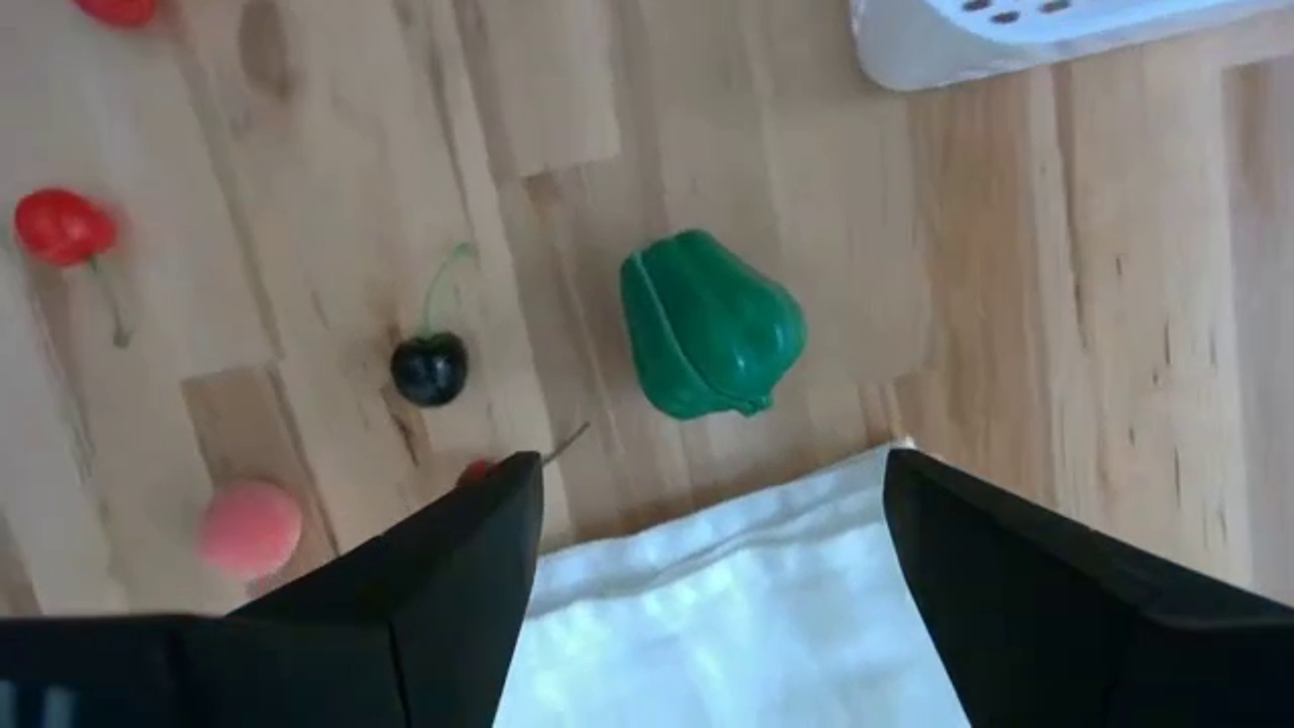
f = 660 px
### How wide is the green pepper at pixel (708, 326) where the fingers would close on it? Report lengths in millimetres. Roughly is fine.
About 49 mm

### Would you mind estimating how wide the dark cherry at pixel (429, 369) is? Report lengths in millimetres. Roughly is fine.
About 24 mm

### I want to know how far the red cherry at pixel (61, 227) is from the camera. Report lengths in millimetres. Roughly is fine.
About 211 mm

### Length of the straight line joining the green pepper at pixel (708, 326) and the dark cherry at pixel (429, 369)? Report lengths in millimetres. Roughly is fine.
About 91 mm

